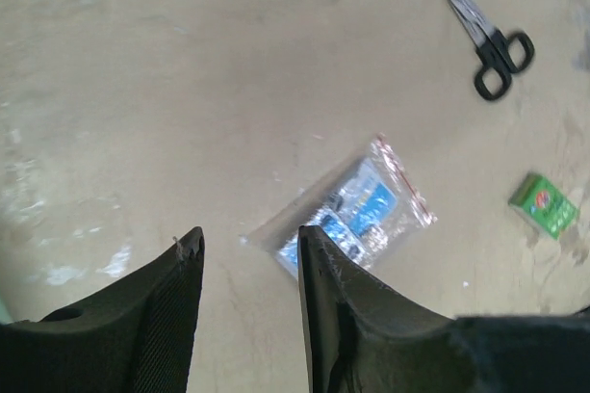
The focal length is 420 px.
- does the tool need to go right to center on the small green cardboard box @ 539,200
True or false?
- true
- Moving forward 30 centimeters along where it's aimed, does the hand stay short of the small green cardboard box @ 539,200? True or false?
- false
